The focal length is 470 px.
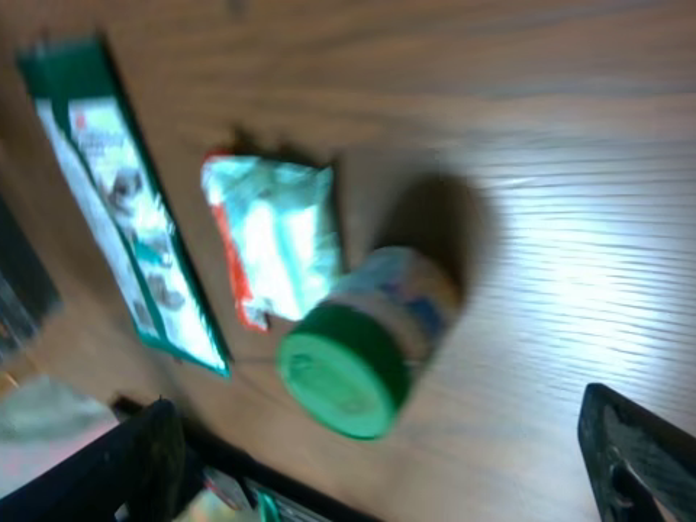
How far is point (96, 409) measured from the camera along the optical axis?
876 mm

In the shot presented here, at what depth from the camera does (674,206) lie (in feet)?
0.575

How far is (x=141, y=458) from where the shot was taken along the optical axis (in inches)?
3.15

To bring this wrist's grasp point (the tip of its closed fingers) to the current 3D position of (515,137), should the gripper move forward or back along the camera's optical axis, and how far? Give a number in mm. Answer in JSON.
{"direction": "forward", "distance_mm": 102}

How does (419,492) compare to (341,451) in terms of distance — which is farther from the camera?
(341,451)

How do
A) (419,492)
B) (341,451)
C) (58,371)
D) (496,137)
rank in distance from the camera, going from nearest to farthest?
(496,137) → (419,492) → (341,451) → (58,371)

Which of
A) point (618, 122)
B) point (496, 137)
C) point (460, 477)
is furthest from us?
point (460, 477)

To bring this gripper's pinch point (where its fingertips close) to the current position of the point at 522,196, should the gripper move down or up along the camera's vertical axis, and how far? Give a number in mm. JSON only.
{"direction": "up", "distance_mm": 64}

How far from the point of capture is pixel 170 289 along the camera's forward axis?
0.414m

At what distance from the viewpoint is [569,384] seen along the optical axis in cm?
24.8

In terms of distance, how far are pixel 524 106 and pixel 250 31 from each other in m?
0.148

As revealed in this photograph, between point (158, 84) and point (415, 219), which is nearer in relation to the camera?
point (415, 219)

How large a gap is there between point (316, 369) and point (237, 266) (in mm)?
151

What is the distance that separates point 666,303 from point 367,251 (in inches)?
6.06

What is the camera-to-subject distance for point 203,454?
619 mm

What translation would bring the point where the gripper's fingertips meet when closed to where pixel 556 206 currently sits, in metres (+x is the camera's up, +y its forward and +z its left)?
(0.058, 0.107, -0.087)

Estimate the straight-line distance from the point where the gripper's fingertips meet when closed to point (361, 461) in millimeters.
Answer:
356

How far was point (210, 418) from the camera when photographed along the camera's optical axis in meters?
0.571

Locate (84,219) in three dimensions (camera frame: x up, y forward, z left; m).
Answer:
(0.041, 0.478, 0.261)

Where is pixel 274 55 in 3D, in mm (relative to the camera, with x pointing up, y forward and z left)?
(107, 246, 38)

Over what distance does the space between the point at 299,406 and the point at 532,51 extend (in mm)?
351

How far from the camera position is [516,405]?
0.278 m

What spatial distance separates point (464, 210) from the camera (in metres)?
0.229

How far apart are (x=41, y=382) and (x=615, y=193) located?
3.723 feet

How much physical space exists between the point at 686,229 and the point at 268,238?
8.22 inches

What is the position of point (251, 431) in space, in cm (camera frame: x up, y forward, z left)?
(-18.7, 52.2, 10.5)
